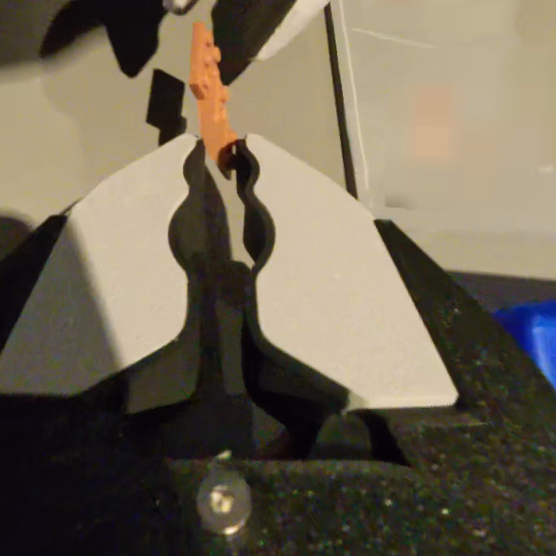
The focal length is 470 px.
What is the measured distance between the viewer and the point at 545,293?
0.238 m

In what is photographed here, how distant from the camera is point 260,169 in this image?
107 millimetres

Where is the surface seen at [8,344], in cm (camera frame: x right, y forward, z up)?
(-4.0, 6.9, -0.9)

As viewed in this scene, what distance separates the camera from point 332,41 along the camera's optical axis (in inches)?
8.14

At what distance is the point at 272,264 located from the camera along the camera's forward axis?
0.282 ft

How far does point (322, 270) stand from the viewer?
86 mm

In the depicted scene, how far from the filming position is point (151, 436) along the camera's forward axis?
0.151 metres

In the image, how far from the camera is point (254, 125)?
18.2 centimetres

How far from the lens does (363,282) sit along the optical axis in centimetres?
8.5

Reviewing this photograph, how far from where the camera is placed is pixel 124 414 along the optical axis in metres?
0.072
